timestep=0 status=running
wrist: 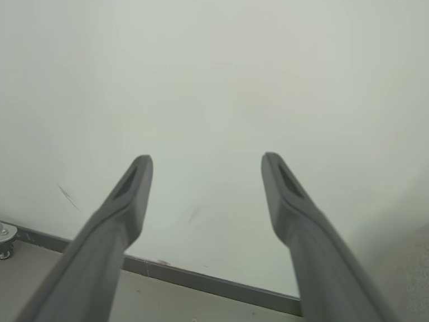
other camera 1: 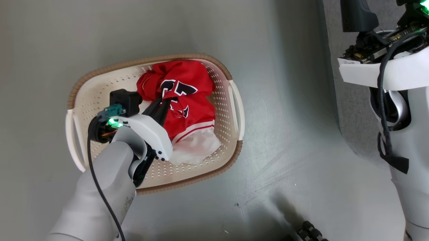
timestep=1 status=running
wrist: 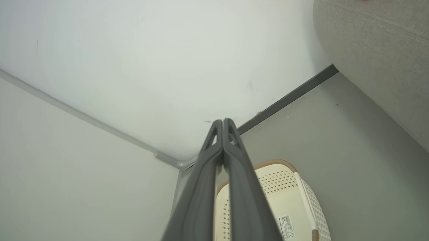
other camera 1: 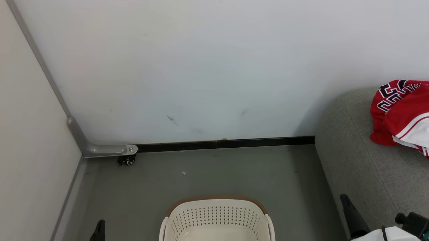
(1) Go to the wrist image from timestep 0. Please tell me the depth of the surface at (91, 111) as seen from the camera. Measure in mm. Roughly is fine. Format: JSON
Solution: {"answer_mm": 396}
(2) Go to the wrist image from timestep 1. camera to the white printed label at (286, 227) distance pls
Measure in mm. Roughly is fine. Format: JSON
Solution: {"answer_mm": 457}
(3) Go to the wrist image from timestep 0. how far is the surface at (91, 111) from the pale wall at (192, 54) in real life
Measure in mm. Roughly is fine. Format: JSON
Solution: {"answer_mm": 183}
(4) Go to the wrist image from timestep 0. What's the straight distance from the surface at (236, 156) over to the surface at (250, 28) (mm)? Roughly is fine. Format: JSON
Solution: {"answer_mm": 158}
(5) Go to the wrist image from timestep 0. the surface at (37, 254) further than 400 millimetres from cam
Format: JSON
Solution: {"answer": true}
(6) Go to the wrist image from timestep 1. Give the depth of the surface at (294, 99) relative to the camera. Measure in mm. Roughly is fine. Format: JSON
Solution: {"answer_mm": 663}
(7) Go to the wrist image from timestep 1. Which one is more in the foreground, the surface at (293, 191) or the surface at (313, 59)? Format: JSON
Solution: {"answer": "surface at (293, 191)"}
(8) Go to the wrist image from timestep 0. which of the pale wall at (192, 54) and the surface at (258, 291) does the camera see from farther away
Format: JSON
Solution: {"answer": "surface at (258, 291)"}
